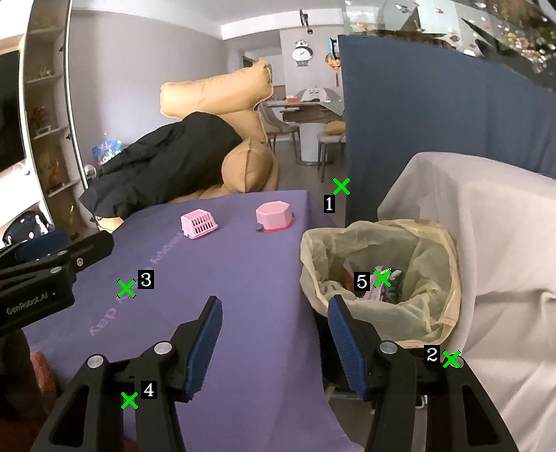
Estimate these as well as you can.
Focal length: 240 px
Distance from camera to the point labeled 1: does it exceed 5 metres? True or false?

False.

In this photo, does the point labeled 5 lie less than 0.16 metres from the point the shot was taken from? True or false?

False.

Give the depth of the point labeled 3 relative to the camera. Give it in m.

0.327 metres.

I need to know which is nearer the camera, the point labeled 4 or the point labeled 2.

The point labeled 2.

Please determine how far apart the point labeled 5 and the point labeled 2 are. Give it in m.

0.334 metres.

